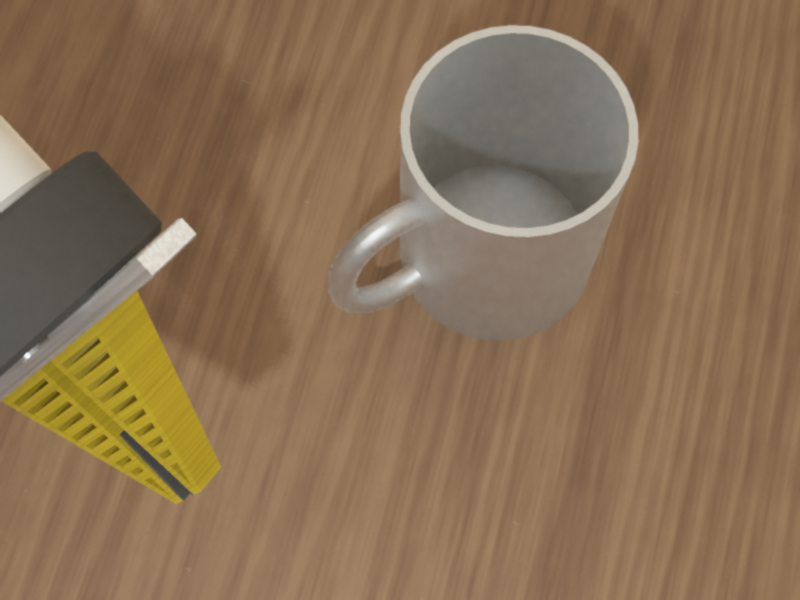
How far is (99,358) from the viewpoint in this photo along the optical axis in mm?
334

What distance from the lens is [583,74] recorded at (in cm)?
42.7

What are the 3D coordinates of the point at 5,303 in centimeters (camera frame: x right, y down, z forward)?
(-9.3, 0.1, 29.2)

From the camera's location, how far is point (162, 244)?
0.290 meters

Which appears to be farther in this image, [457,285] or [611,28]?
[611,28]

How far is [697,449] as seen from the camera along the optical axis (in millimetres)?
475

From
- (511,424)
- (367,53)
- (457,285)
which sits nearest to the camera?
(457,285)

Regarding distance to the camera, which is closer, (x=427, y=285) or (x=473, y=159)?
(x=427, y=285)

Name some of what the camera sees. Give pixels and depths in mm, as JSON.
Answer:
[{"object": "mug", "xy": [505, 165], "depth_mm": 512}]

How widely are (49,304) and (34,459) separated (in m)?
0.197

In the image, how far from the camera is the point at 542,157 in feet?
1.626

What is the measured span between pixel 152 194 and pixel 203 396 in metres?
0.091

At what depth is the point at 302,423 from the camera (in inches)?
18.84

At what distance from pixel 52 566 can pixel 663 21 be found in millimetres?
341

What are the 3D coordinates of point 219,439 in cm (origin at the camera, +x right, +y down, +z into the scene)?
(-7.0, 5.4, 47.6)

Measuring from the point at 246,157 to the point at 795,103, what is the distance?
0.772 ft

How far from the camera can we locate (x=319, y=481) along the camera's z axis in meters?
0.471

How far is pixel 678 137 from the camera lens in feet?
1.714
